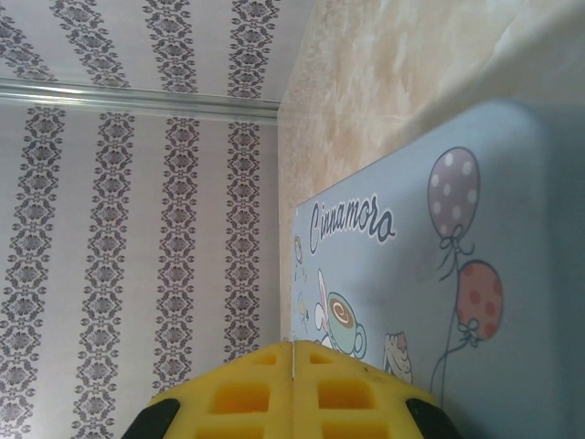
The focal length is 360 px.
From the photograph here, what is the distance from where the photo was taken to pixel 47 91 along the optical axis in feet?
2.363

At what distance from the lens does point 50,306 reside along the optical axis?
2.192ft

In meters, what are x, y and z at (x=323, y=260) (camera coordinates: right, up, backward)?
(0.013, -0.015, -0.150)

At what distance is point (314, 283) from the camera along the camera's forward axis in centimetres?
16.2

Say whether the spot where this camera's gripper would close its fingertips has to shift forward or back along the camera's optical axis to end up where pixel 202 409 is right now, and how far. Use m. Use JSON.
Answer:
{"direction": "back", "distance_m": 0.032}

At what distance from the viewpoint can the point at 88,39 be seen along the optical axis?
0.602m

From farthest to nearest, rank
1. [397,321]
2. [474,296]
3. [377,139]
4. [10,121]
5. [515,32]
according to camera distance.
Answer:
[10,121], [377,139], [515,32], [397,321], [474,296]

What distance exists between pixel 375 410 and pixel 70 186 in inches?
31.77

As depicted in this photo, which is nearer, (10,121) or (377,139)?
(377,139)

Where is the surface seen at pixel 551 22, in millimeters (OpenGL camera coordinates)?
(95, 74, -131)

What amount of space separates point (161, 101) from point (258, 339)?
1.772 ft

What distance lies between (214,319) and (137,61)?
0.514m

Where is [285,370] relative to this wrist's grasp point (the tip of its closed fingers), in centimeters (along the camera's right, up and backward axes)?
(-0.2, 0.5, 2.0)

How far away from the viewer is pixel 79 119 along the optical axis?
2.436 ft

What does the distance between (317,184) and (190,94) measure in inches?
18.53

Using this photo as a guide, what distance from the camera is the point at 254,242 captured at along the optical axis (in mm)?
769

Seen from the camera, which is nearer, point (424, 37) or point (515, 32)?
point (515, 32)

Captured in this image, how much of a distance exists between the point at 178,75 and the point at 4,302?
0.536 meters

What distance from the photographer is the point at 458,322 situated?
0.067 m

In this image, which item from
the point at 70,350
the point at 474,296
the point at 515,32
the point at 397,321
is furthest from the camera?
the point at 70,350

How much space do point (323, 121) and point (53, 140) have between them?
23.79 inches

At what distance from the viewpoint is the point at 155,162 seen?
760 mm

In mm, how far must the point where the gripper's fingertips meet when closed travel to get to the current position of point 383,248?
38

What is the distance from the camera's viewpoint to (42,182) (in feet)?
2.315

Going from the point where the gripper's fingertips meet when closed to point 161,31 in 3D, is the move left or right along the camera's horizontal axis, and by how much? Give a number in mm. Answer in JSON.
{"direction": "left", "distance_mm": 217}

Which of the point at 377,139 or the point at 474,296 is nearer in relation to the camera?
the point at 474,296

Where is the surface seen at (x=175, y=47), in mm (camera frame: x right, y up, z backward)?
(-204, 308, -624)
